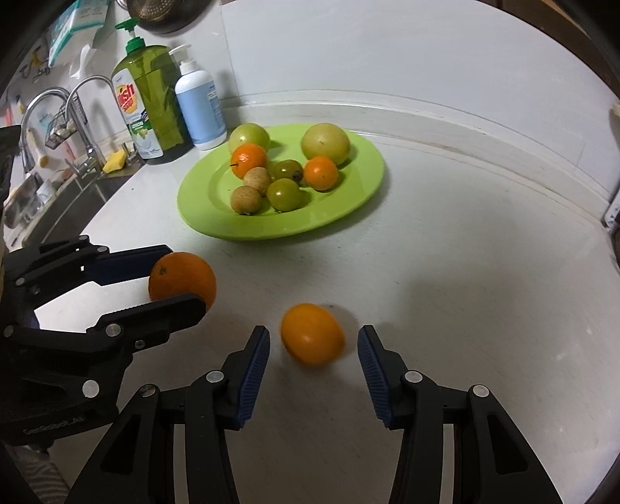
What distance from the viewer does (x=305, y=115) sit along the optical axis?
31.5cm

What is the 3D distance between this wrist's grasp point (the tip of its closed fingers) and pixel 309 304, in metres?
0.016

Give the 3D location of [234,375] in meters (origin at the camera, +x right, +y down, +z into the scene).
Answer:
(-0.030, 0.042, 0.082)

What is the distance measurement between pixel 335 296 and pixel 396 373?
8.5 centimetres

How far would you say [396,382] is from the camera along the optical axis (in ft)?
0.246

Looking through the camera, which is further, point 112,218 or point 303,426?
point 112,218

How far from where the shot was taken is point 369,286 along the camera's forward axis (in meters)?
0.162

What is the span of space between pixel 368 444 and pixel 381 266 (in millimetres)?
121

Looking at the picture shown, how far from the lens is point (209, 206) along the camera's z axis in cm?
21.2

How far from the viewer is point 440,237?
18.4 centimetres

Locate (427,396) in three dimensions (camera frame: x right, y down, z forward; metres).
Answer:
(0.038, 0.043, 0.064)

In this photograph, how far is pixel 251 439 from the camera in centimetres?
10.8

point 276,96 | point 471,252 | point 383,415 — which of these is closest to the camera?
point 383,415

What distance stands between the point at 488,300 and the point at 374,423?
0.398 feet

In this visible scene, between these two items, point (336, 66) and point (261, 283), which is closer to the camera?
point (261, 283)

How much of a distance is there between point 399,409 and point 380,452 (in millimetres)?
65

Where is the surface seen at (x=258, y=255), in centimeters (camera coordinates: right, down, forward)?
(-4.4, -0.9, 18.6)

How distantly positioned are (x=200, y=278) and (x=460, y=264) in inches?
7.24

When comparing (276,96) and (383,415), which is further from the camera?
(276,96)

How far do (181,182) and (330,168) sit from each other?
8.37 inches

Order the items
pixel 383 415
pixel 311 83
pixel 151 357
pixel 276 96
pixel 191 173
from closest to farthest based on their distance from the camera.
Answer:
pixel 383 415, pixel 151 357, pixel 191 173, pixel 311 83, pixel 276 96

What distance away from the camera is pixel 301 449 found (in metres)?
0.103

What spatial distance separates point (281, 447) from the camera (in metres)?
0.105

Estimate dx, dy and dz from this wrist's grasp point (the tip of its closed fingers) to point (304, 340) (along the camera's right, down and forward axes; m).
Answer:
(-0.005, 0.000, -0.013)

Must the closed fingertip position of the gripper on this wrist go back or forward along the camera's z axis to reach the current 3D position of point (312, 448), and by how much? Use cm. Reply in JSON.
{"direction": "back", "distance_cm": 2.6}

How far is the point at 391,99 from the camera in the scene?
10.38 inches

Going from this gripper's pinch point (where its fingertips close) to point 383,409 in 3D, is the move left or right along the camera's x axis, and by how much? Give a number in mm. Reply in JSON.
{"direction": "right", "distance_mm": 24}
